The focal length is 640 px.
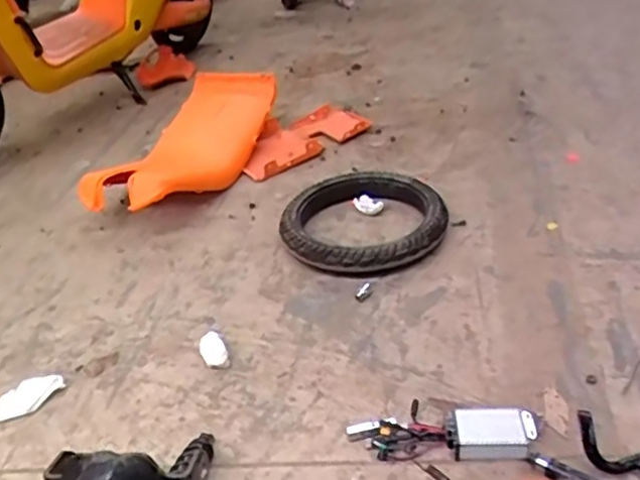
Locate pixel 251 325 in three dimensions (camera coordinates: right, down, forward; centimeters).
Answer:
(-13.4, 16.7, 125.7)

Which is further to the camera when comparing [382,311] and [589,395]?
[382,311]

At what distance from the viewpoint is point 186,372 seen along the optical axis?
3.827 feet

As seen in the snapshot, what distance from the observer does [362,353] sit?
1168 mm

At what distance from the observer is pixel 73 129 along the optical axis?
2.181 meters

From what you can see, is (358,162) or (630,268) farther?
(358,162)

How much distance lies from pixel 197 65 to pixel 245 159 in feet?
3.530

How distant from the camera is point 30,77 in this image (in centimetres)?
193.0

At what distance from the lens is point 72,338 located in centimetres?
127.0

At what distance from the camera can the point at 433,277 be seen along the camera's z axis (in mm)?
1351

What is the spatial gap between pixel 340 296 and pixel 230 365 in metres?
0.275

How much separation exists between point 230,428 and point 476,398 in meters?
0.409

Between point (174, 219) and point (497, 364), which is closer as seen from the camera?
point (497, 364)

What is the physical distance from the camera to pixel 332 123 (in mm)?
1965

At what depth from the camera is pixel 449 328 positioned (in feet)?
3.987

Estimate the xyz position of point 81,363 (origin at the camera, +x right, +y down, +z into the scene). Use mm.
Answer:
(-450, 233, 1211)

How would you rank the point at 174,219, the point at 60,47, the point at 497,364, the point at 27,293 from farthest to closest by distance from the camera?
the point at 60,47, the point at 174,219, the point at 27,293, the point at 497,364

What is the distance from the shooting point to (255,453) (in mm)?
1006

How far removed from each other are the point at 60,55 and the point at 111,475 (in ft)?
6.407

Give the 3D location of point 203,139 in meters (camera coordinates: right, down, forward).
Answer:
(-0.328, -0.282, 1.805)

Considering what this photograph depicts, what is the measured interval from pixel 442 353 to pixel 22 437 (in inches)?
28.98

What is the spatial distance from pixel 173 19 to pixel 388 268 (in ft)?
5.138

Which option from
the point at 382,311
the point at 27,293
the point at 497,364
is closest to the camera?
the point at 497,364
